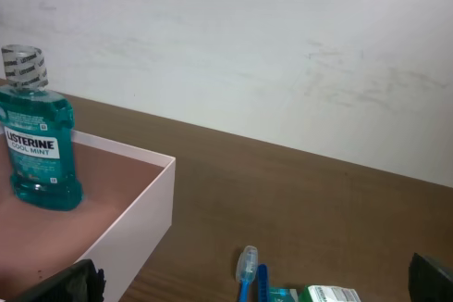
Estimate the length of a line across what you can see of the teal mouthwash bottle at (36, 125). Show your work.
Physical size ≈ 17.4 cm
Edge pixels: (17, 46), (57, 209)
Size in pixels = √((57 - 17)² + (209 - 46)²) = 168 px
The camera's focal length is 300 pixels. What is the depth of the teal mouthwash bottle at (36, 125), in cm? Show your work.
Distance = focal length · physical size / size in pixels = 300 · 17.4 / 168 = 31.1 cm
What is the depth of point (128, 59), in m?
0.61
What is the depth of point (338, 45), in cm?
52.5
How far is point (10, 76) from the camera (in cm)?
27.4
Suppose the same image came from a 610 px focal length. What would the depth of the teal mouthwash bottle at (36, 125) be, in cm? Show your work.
Distance = focal length · physical size / size in pixels = 610 · 17.4 / 168 = 63.2 cm
